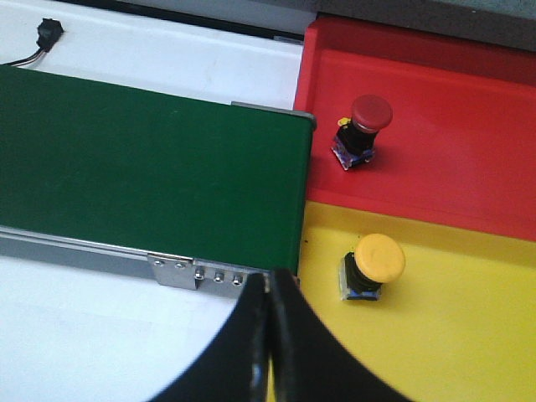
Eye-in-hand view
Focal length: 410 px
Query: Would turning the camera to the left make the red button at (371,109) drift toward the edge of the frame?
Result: yes
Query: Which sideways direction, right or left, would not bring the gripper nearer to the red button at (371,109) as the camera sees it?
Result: left
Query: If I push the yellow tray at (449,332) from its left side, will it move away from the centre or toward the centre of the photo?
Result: away from the centre
